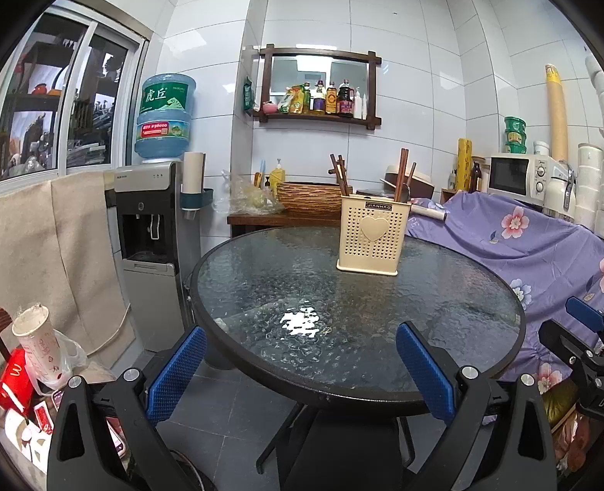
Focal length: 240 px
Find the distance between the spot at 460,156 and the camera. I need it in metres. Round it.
1.18 m
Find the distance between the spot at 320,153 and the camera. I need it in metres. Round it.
1.37 m
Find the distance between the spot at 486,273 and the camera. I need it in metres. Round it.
0.51 m
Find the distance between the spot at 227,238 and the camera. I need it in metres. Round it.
1.12 m
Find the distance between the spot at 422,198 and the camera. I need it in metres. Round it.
1.19 m
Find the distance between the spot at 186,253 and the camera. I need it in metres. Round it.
0.97 m
